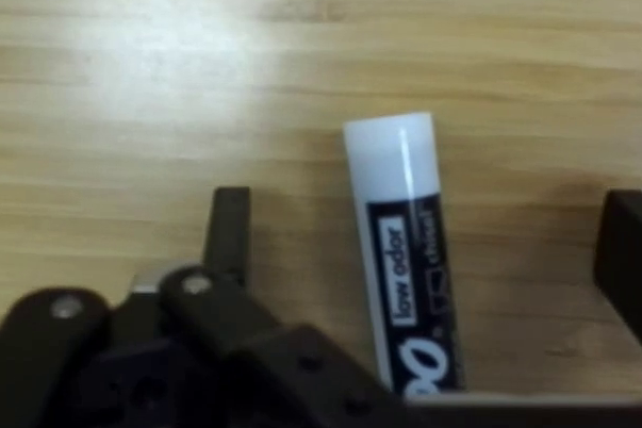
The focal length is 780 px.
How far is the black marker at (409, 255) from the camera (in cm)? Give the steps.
True size ≈ 1.7 cm
Endpoints: (362, 261), (446, 251)
Size in pixels = sqrt((446 - 362)^2 + (261 - 251)^2) = 85 px
Depth = focal length * true size / size in pixels = 780 * 1.7 / 85 = 15.6 cm
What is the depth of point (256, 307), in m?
0.11
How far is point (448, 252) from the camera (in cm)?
17.2
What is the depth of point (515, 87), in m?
0.17
